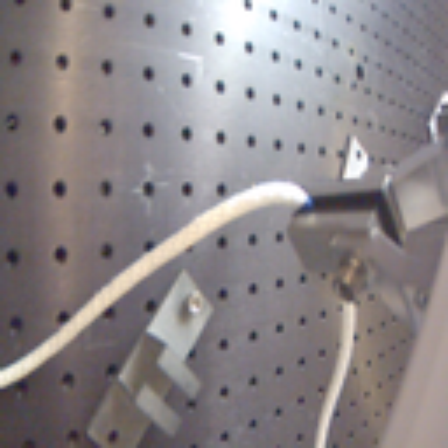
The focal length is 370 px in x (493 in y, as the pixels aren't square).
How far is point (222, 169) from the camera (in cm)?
22.6
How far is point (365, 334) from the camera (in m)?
0.325
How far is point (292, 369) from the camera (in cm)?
26.5
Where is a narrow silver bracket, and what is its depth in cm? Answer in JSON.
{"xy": [134, 400], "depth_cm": 16.4}
